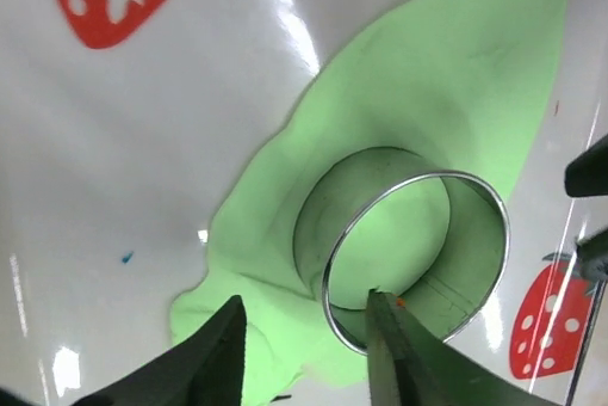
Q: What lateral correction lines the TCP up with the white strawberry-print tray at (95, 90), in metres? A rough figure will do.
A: 0.06 metres to the left
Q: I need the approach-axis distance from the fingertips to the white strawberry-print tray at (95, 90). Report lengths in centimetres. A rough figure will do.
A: roughly 4 centimetres
